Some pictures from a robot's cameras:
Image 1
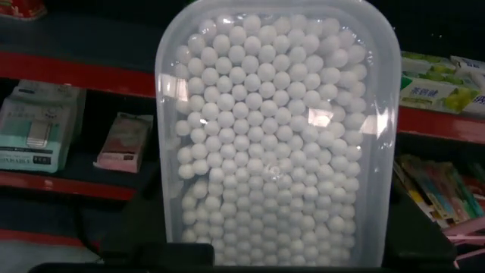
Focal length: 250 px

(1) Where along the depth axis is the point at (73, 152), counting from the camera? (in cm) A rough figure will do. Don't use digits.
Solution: Seventy-five centimetres
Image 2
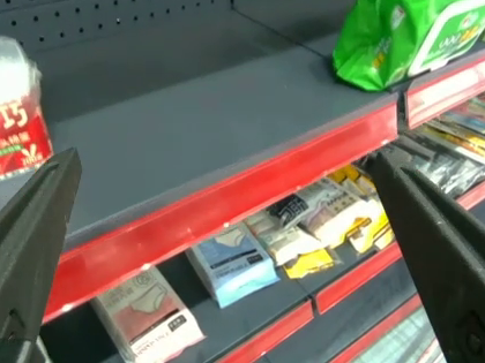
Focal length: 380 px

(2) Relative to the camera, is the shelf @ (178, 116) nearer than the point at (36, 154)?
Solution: Nope
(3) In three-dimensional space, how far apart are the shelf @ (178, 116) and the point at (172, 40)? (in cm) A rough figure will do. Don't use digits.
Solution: Twenty centimetres
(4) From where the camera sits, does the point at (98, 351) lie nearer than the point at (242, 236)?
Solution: Yep
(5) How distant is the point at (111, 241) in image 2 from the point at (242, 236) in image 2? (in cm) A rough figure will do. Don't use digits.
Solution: Forty-eight centimetres
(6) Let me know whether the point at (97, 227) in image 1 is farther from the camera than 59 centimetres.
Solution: Yep
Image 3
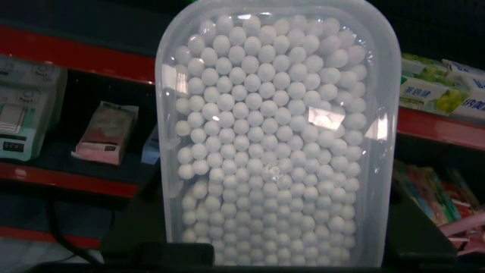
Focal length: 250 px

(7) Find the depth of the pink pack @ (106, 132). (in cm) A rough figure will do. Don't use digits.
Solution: Seventy-one centimetres
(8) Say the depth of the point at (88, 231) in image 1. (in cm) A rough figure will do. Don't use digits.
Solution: Ninety-four centimetres
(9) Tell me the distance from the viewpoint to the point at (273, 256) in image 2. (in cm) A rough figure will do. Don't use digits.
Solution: Seventy-one centimetres
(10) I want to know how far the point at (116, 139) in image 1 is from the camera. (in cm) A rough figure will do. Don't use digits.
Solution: Seventy-five centimetres
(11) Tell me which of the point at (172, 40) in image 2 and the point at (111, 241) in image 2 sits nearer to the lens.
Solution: The point at (111, 241) in image 2
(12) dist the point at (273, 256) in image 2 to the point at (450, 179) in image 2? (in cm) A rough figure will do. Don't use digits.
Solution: Forty-seven centimetres
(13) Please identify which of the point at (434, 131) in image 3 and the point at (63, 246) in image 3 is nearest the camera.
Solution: The point at (434, 131) in image 3
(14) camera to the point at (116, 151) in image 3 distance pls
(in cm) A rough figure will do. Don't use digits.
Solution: Sixty-seven centimetres
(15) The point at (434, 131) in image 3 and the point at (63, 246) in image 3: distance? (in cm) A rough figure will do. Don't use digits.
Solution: One hundred eleven centimetres
